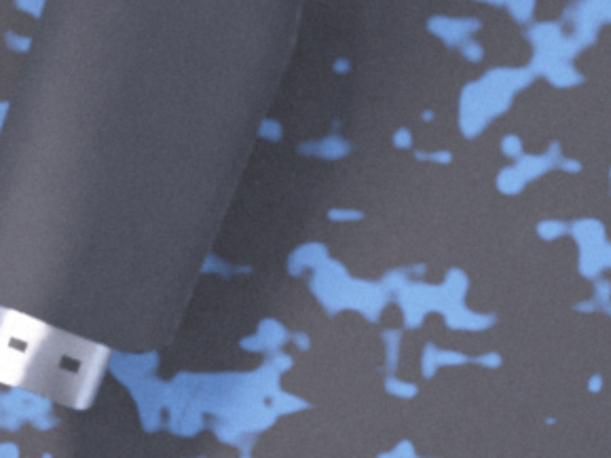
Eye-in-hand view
Does the plug at (127, 129) lie beyond 8 inches of the camera? True or false?
=> False
What distance separates the point at (461, 83) from the camera? No need to be exact. Write numbers in words.
=> Four inches
Need depth of the point at (320, 66) from the camera. No need to be exact. Write numbers in words.
=> Four inches
What's the camera depth reading for the point at (552, 58)? No need to be exact. Write numbers in words.
=> Four inches
What is the depth value of the point at (102, 3)? No need to be exact. Write numbers in words.
=> Four inches
Does the point at (246, 285) fall at a range of less than 2 inches from the camera? True or false?
=> False
From the camera, how far is the point at (265, 201)? No need to be exact. Write numbers in words.
=> Four inches
